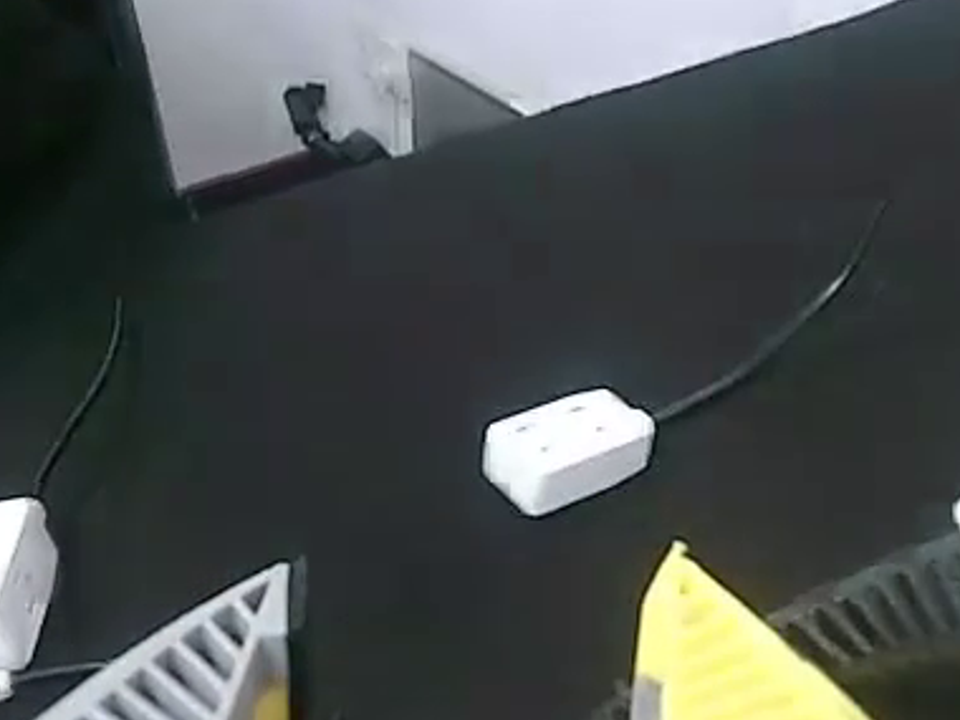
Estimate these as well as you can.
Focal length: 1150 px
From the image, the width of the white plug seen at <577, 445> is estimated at 3.3 cm.
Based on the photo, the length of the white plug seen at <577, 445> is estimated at 5.5 cm.
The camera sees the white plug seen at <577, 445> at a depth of 35.7 cm.
